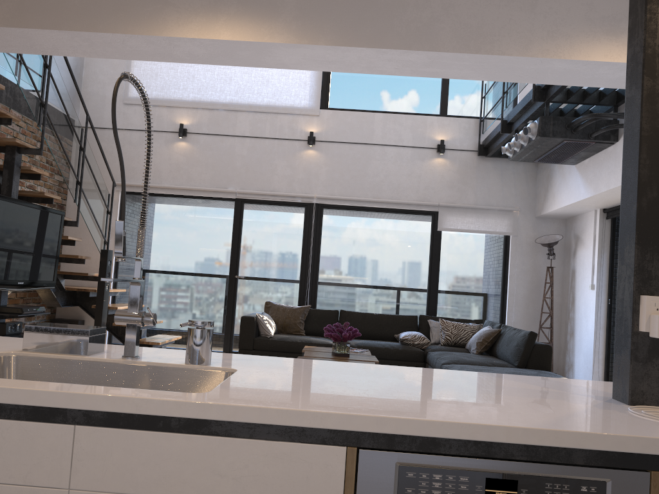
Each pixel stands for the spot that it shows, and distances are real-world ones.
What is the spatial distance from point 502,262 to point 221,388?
662cm

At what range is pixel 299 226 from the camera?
298 inches

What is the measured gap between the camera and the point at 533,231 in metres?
7.40

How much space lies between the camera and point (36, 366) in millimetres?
1692

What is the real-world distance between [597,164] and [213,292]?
15.8 feet

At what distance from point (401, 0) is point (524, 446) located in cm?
250

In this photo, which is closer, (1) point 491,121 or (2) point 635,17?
(2) point 635,17

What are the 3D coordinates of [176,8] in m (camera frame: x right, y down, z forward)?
(-0.81, -1.31, 3.02)

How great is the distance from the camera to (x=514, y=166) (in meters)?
7.45

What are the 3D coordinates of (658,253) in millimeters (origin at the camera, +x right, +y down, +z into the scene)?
(887, -5, 1538)

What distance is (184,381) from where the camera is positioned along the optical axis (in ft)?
5.50

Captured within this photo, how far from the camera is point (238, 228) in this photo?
756cm

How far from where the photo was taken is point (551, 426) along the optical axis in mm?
1199

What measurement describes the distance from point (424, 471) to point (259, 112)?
6.92 metres

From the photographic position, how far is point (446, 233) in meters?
7.52

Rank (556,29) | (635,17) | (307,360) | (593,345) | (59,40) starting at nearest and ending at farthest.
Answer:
(635,17), (307,360), (556,29), (59,40), (593,345)

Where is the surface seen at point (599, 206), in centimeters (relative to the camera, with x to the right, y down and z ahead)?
(295, -54, 624)

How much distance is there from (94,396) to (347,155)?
6572mm

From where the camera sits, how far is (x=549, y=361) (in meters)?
5.14

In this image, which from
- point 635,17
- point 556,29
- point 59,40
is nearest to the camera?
point 635,17

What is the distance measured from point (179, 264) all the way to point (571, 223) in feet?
16.7

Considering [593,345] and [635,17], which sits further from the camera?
[593,345]
